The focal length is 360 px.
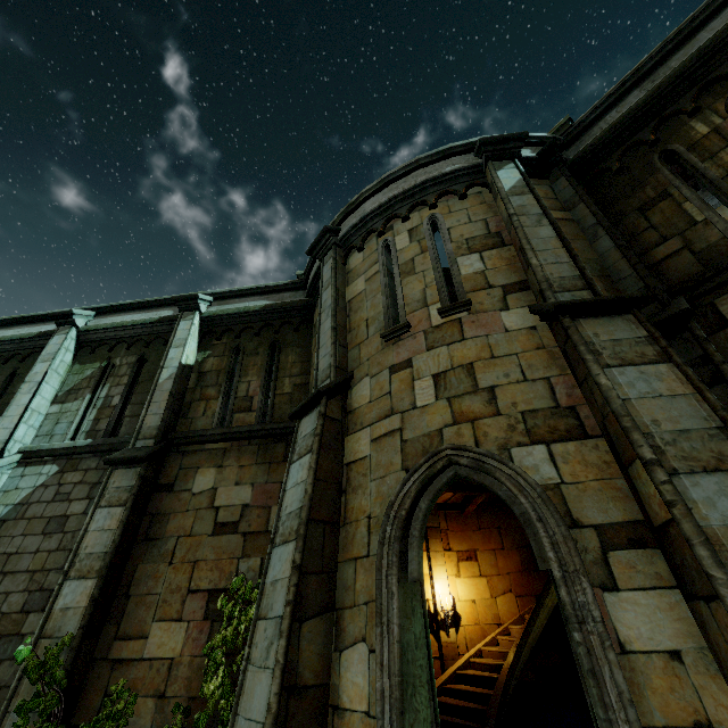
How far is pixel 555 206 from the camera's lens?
21.6 feet

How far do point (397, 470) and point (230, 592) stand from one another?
373 cm

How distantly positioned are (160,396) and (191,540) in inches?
133

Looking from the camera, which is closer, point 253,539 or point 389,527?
point 389,527

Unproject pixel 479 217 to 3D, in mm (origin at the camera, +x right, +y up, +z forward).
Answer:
(2108, 2668, 6645)

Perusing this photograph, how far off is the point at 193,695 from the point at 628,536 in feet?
19.7

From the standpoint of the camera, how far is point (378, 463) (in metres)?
4.90

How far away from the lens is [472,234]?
6438mm

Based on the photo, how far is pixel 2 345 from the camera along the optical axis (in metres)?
10.4

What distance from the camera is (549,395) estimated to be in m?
4.32

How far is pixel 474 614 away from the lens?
34.7 feet

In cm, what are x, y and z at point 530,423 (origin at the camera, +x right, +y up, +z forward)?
(191, -68, 416)

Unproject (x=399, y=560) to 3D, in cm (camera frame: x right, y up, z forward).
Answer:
(40, -218, 405)

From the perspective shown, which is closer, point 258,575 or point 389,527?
point 389,527

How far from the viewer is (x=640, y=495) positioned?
332 cm

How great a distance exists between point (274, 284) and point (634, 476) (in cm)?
921

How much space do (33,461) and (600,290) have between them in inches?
451

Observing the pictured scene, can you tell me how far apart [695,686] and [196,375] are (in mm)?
9456

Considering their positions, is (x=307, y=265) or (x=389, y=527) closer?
(x=389, y=527)

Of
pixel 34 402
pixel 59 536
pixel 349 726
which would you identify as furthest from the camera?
pixel 34 402

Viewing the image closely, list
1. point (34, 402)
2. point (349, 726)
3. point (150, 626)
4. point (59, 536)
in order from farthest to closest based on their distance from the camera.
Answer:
1. point (34, 402)
2. point (59, 536)
3. point (150, 626)
4. point (349, 726)

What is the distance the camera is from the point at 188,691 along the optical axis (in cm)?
517

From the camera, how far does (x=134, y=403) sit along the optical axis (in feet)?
28.9
